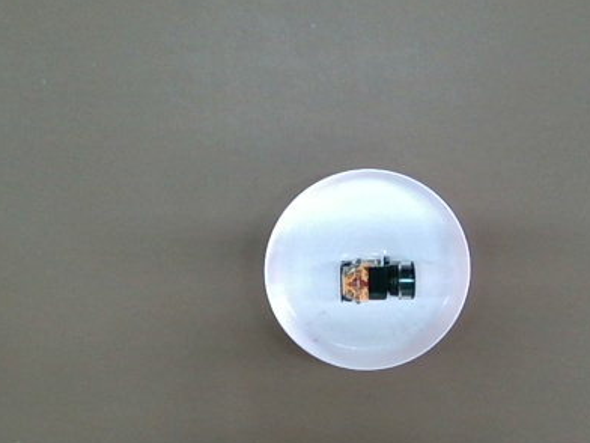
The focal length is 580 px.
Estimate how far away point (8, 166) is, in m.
0.52
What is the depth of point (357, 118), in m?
0.52
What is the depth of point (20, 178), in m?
0.52
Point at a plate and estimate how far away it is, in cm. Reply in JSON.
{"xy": [374, 214], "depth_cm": 52.6}
